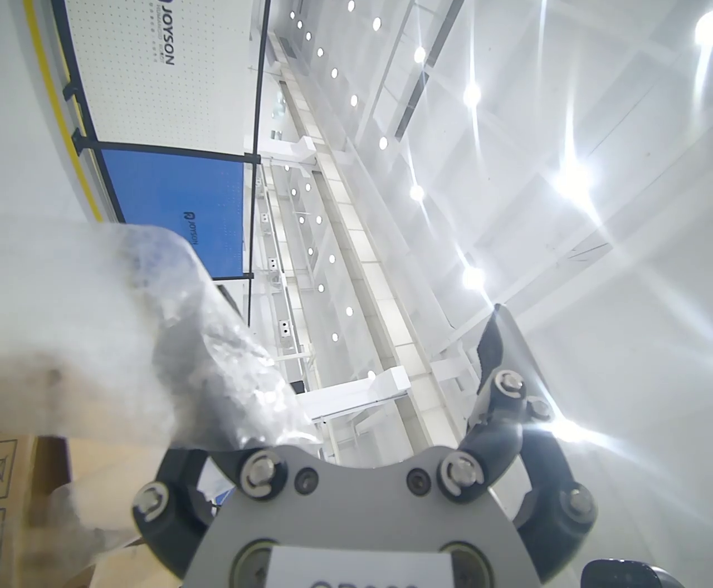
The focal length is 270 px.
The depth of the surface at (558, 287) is 4.1 m.
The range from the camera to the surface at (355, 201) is 7.7 m.
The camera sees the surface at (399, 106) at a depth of 6.0 m.
